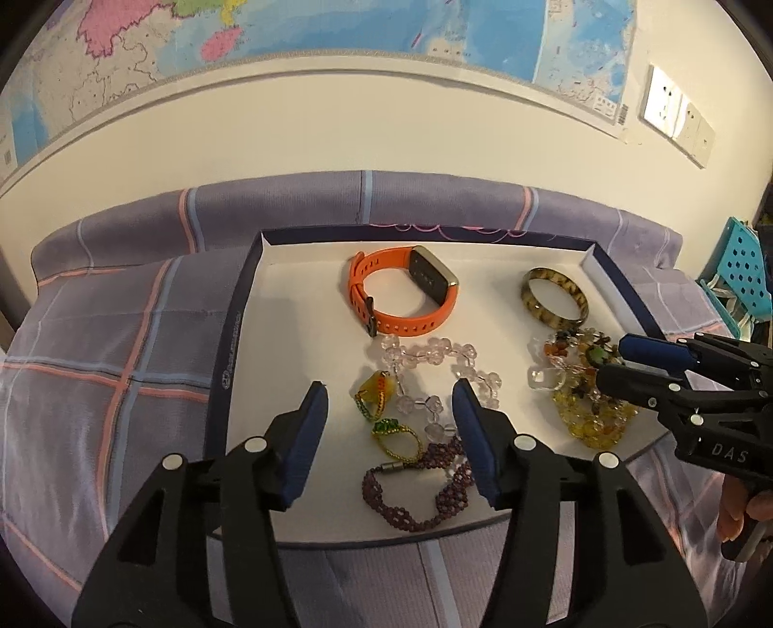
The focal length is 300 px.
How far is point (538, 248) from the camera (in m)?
0.230
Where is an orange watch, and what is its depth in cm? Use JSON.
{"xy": [425, 269], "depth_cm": 19.1}
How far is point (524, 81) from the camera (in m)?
0.193
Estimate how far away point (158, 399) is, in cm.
12.7
